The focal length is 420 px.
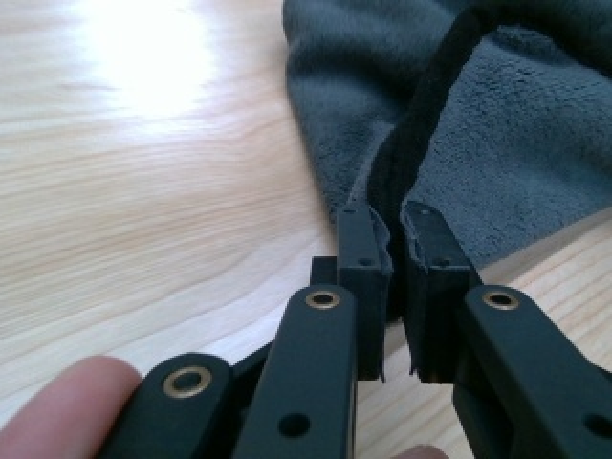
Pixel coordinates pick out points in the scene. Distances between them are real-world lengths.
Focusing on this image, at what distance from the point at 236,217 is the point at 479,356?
10.2 cm

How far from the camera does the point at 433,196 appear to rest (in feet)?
0.51

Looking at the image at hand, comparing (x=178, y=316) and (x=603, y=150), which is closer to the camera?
(x=178, y=316)

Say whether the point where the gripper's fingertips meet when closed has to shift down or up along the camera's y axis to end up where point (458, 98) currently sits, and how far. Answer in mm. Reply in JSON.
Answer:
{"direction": "up", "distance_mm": 55}

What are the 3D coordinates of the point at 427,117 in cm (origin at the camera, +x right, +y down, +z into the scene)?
(4.6, -4.2, 15.3)

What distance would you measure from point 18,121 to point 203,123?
0.06 metres

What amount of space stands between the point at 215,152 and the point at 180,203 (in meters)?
0.03

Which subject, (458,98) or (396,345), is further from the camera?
(458,98)

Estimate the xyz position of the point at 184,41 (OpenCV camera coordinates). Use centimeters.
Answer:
(-5.6, -8.7, 19.7)

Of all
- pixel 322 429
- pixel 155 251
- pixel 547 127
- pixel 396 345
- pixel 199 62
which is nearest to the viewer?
pixel 322 429

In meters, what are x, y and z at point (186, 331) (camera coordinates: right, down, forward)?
(-0.034, 0.030, 0.124)

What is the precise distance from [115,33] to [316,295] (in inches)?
6.92

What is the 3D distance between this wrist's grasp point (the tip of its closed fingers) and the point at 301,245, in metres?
0.04

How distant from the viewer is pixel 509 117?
0.520ft

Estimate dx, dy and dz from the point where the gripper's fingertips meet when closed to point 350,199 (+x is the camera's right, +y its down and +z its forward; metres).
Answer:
(-0.005, -0.012, 0.032)

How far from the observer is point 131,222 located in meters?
0.14

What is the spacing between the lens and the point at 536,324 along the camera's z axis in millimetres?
62

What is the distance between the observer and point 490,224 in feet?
0.49

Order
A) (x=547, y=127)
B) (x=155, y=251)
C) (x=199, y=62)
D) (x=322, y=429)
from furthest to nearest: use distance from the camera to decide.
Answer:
1. (x=199, y=62)
2. (x=547, y=127)
3. (x=155, y=251)
4. (x=322, y=429)

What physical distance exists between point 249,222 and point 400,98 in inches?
3.42

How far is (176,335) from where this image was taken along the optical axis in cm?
12.3

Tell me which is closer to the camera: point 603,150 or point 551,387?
point 551,387

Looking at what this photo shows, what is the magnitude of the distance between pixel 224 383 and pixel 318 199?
0.336ft

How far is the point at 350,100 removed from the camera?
17.5cm

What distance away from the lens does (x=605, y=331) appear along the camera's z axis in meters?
0.14

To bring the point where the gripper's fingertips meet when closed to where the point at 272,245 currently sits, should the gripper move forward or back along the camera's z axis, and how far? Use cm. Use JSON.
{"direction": "forward", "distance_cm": 3.4}

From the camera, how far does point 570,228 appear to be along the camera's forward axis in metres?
0.17
